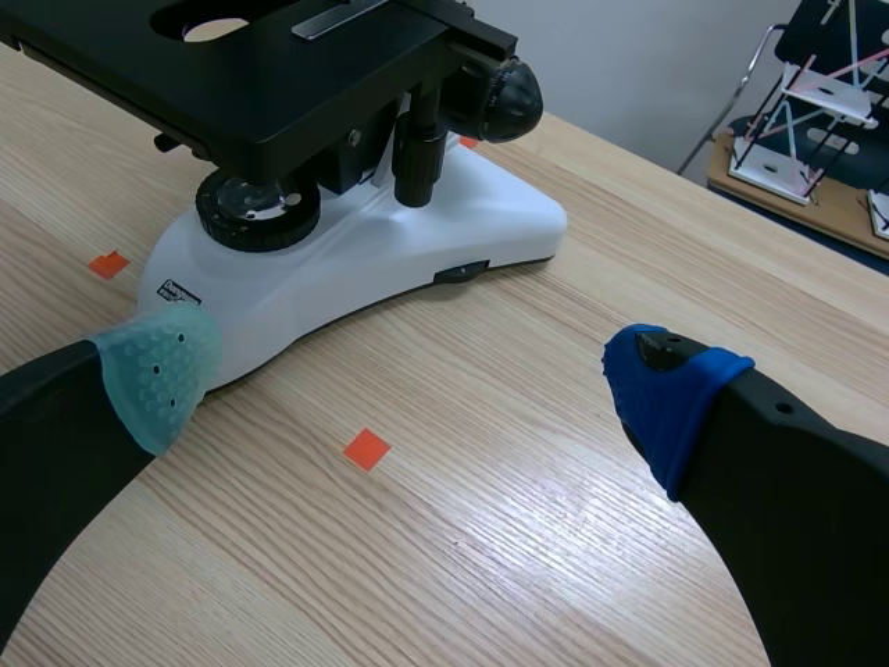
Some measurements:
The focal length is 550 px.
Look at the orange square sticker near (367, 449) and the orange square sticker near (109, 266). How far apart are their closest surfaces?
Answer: 19.7 cm
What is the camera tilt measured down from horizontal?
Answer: 54 degrees
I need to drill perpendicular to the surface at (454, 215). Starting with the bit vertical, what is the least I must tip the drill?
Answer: 19 degrees
